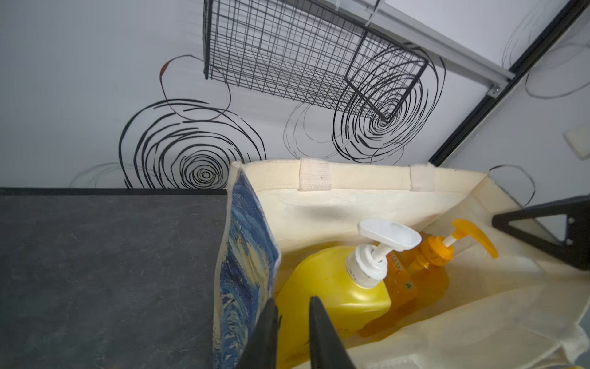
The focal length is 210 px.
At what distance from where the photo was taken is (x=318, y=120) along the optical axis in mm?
514

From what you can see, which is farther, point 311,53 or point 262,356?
point 311,53

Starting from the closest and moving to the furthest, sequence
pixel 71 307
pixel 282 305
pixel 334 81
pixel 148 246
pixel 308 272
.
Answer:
pixel 308 272, pixel 282 305, pixel 71 307, pixel 148 246, pixel 334 81

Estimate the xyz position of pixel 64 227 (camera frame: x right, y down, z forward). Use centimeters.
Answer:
(-39.1, 6.5, 35.1)

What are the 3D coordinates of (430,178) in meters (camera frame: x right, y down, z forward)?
(0.185, -0.011, 0.277)

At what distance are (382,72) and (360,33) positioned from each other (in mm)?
114

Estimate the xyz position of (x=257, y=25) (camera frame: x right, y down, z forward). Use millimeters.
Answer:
(-57, -242, 330)

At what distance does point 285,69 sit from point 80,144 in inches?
16.08

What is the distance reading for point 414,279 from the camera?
302 millimetres

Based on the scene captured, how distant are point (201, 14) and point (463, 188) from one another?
0.462 metres

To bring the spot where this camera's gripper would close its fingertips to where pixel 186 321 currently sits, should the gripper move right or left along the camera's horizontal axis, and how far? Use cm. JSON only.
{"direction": "left", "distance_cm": 16.5}

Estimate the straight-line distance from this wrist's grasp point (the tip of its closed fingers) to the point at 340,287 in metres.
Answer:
0.125

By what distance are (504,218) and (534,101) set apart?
21.16 inches

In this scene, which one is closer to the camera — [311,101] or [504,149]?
[311,101]

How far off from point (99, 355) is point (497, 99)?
1.015 meters

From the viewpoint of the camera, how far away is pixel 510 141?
0.586 m

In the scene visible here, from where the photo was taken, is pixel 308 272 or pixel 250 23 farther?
pixel 250 23

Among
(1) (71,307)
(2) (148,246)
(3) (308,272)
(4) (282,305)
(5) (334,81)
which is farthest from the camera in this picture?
(5) (334,81)

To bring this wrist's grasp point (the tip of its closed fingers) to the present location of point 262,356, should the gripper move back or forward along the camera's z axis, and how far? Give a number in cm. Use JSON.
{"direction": "back", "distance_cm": 3.4}

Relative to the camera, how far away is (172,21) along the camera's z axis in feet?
1.028

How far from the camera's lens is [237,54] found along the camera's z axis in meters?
0.353

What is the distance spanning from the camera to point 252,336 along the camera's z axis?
7.0cm

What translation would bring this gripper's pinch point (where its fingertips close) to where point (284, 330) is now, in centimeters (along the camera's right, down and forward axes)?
(-1.1, 11.0, 15.1)

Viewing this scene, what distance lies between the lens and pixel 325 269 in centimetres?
22.0

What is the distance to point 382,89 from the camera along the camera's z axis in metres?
0.503

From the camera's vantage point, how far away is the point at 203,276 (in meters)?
0.371

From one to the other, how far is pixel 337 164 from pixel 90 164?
492mm
